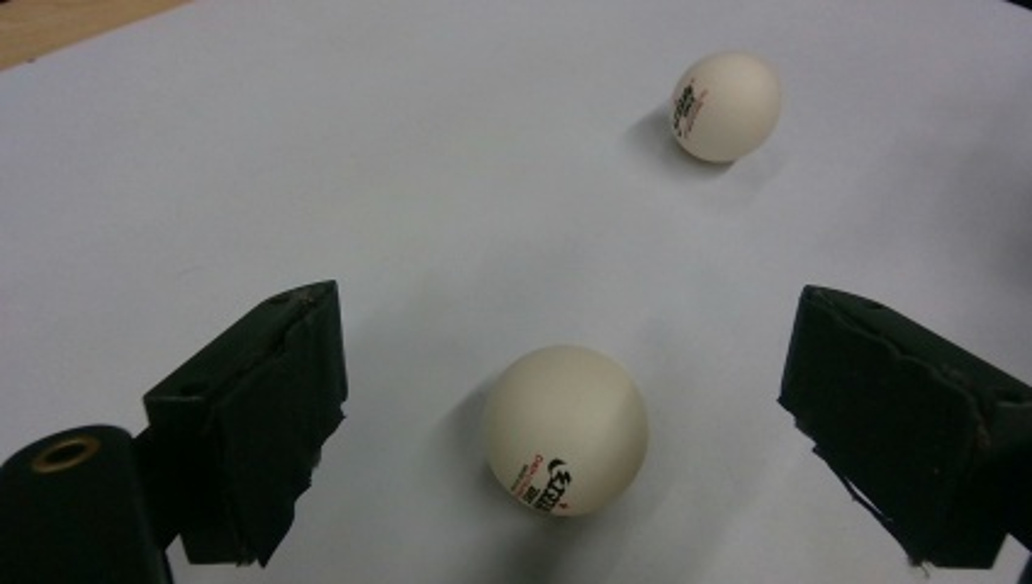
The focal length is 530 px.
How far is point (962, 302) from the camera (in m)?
0.18
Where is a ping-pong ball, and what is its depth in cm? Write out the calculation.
Location: (563, 417)
Endpoints: (565, 346), (565, 514)
Size in pixels = 514 - 346 = 168 px
Real size ≈ 3.7 cm
Depth = focal length * real size / size in pixels = 530 * 3.7 / 168 = 11.7 cm
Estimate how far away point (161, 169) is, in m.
0.19
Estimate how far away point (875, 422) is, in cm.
7.6
